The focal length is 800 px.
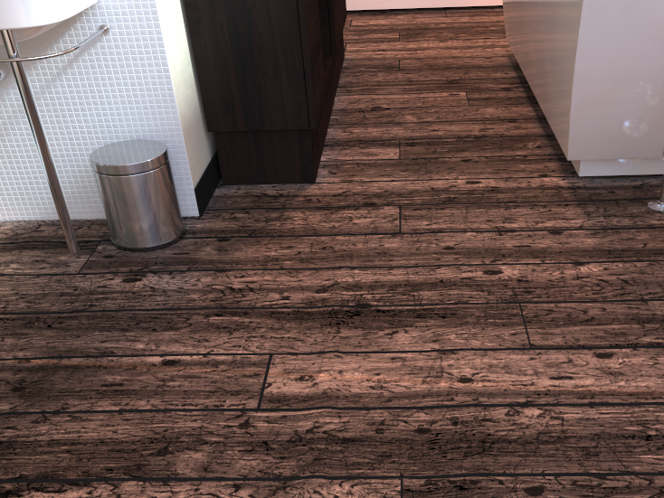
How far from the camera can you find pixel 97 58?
2.37 metres

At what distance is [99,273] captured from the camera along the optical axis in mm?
2306

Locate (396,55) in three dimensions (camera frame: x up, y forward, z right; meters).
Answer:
(1.04, 4.35, 0.35)

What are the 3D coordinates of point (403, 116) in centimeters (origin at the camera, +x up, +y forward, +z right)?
(56, 341, 31)

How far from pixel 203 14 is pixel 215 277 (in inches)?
33.5

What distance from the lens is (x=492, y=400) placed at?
167 centimetres

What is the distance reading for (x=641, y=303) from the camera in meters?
1.97

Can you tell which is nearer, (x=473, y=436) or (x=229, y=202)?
(x=473, y=436)

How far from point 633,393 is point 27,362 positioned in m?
1.38

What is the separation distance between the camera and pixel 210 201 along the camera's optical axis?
272 centimetres

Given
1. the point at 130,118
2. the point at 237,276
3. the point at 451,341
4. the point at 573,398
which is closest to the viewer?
the point at 573,398

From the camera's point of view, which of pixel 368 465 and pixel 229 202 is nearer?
pixel 368 465

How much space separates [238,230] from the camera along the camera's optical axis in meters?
2.50

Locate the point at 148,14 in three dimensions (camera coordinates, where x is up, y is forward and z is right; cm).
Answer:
(65, 229, -51)

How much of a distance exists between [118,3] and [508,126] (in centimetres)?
162

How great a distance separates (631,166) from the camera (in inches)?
103

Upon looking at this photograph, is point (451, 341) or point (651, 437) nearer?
point (651, 437)

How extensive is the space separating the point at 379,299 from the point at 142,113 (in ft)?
3.09

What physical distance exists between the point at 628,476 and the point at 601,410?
19 centimetres

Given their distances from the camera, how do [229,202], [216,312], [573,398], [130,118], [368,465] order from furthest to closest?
1. [229,202]
2. [130,118]
3. [216,312]
4. [573,398]
5. [368,465]

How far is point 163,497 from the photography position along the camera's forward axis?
59.2 inches

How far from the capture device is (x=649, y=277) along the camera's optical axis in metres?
2.07

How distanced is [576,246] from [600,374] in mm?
618
